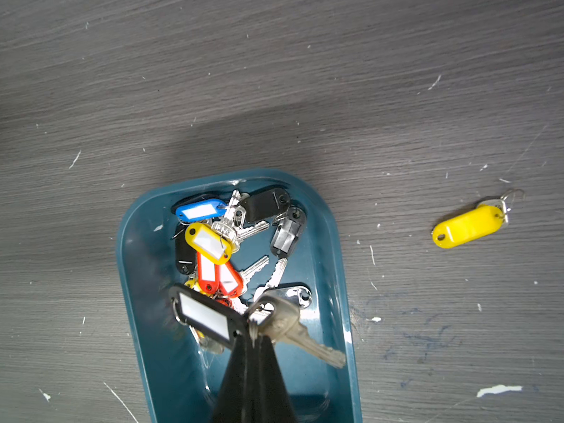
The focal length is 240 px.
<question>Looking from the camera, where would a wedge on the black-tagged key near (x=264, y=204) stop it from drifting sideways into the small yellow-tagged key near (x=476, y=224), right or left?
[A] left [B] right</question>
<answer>B</answer>
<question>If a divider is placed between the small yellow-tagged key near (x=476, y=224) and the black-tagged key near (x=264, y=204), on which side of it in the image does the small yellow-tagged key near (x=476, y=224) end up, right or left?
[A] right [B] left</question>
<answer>A</answer>
